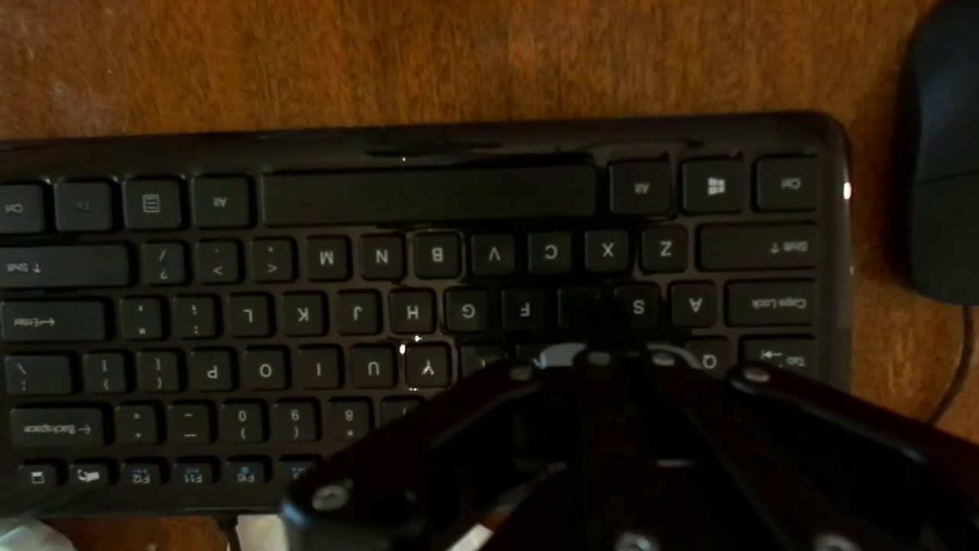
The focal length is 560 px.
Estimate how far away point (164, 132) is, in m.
0.203
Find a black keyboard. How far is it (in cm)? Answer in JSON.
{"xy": [263, 282], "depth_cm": 19.2}
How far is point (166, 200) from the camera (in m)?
0.190
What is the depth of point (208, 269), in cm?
19.2
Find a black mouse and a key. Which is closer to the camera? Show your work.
Black mouse: at (939, 79), depth ≈ 17.5 cm
Key: at (39, 322), depth ≈ 19.5 cm
Comparison: 17.5 < 19.5
Answer: black mouse
